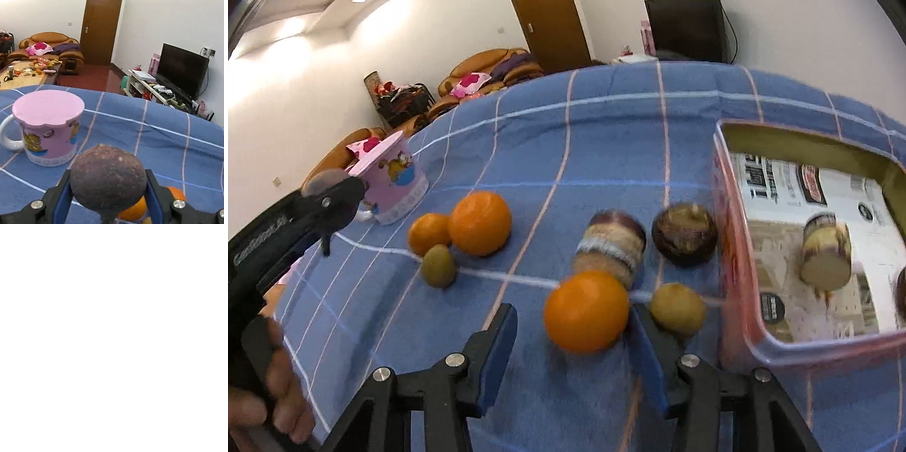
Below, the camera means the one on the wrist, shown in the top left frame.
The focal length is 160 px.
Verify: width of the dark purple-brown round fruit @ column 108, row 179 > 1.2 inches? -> Yes.
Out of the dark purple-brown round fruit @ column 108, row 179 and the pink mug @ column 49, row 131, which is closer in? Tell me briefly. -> That would be the dark purple-brown round fruit.
